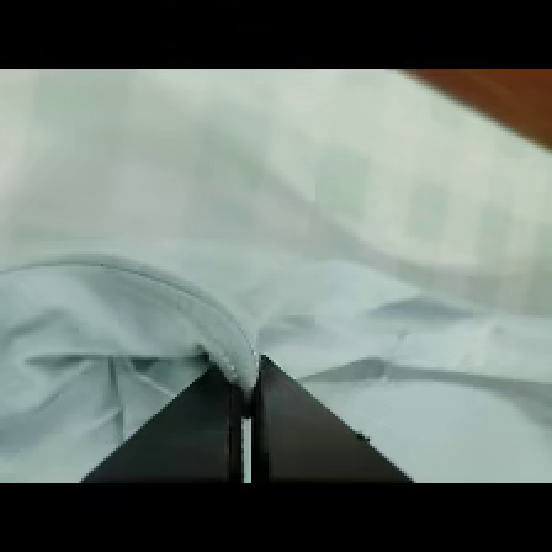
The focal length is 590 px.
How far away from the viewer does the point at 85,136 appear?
256mm

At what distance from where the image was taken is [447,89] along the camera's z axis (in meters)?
0.387

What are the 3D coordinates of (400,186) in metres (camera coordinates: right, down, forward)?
(0.090, -0.062, 0.370)

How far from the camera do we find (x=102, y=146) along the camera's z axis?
0.261 m

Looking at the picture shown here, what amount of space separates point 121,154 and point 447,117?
0.229m

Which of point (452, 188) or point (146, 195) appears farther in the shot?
point (452, 188)

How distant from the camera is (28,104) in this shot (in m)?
0.241

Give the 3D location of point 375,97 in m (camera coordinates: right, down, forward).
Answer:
(0.071, -0.112, 0.352)

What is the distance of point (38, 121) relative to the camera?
244 millimetres

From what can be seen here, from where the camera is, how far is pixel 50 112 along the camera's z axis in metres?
0.246

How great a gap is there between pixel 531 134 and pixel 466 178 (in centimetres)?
8.2

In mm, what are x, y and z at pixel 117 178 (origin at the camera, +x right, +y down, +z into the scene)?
(-63, -48, 266)

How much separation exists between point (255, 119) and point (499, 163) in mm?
212

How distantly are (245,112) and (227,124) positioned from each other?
0.041 ft

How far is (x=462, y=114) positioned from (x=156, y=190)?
23.1 cm

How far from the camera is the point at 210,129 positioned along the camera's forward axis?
291 mm

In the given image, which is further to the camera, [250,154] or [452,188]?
[452,188]

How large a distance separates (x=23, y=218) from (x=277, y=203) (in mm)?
131

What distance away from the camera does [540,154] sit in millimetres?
452

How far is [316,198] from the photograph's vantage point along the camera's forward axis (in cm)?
33.3

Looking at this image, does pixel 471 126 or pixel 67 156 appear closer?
pixel 67 156
